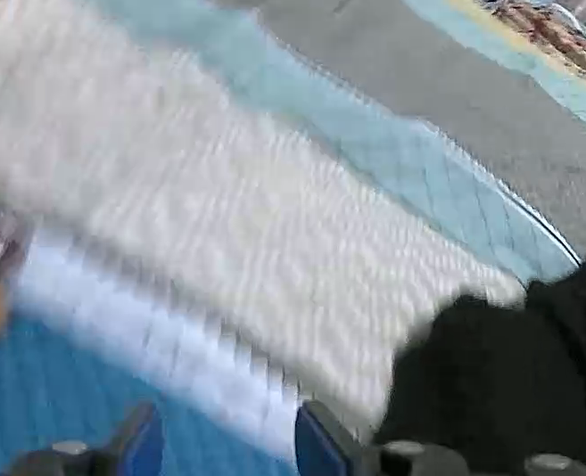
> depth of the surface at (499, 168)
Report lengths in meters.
0.61
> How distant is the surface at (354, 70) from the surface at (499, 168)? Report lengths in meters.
0.17
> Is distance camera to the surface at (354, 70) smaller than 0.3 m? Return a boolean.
False
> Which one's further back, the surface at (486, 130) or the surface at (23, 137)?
surface at (486, 130)
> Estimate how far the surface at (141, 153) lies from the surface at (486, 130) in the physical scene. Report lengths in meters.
0.37
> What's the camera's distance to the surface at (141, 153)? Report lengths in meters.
0.42
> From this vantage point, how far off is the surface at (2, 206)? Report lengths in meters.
0.33
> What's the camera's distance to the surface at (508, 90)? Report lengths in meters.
0.72
